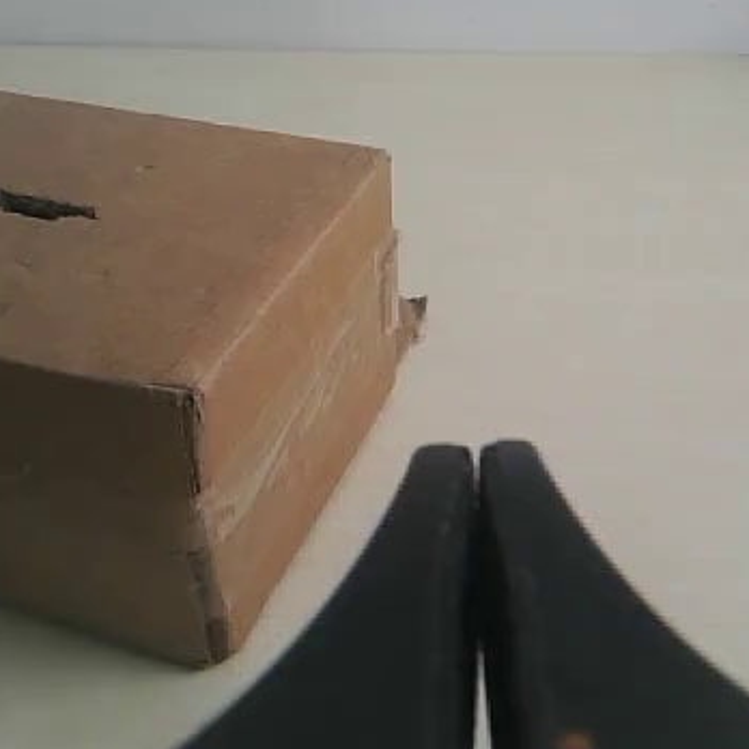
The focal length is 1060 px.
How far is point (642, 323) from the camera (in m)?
0.45
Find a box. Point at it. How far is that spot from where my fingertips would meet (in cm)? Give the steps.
Where the fingertips would meet: pixel (473, 527), depth ≈ 12.0 cm
Box: pixel (57, 377), depth ≈ 26.4 cm
Ahead = object depth − fingertip depth = 26.4 − 12.0 = 14.4 cm
Right of the fingertips ≈ -10.1 cm
Down from the fingertips ≈ 0.3 cm
Distance = √(ahead² + right² + down²) = √(14.4² + (-10.1)² + 0.3²) = 17.6 cm
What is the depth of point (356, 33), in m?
0.69
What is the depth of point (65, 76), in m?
0.67
